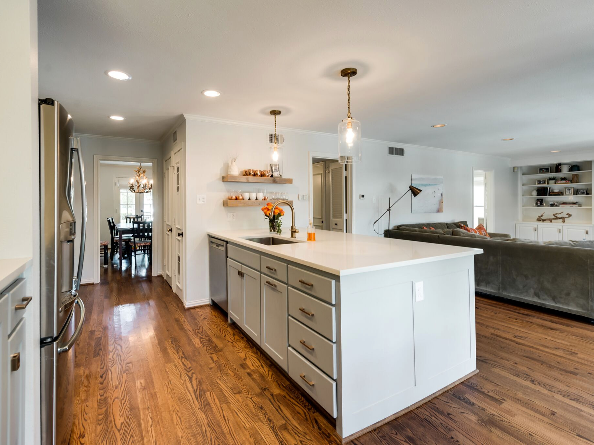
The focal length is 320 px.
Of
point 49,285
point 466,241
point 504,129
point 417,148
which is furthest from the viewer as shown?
point 417,148

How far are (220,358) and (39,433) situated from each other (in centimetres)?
132

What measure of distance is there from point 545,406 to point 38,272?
2.67 meters

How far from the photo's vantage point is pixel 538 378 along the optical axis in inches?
83.4

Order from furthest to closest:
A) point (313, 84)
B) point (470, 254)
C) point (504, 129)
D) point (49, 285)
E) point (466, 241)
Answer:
point (504, 129)
point (466, 241)
point (313, 84)
point (470, 254)
point (49, 285)

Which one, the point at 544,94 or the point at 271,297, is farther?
the point at 544,94

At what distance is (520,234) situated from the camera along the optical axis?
312 inches

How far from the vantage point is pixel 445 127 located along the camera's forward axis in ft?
14.8

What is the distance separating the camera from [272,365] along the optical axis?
236 centimetres

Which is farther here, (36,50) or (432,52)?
(432,52)

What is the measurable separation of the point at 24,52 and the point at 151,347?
2269mm

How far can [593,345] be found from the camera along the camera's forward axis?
259 cm

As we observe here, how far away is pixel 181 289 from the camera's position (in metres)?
4.01

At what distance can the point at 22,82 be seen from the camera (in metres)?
1.20

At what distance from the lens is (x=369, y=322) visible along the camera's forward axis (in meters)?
1.68

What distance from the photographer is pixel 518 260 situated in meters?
3.53

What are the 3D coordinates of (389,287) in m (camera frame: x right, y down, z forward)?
(0.51, 0.36, 1.75)

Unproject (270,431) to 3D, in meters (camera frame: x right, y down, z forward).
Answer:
(-0.14, 1.10, 1.67)

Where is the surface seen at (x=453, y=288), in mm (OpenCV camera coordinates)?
(998, 420, 2023)

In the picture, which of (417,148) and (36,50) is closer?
(36,50)

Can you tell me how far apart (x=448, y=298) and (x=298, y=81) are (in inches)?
83.2

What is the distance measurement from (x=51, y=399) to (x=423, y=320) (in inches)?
73.3

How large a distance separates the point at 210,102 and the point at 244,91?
502 mm
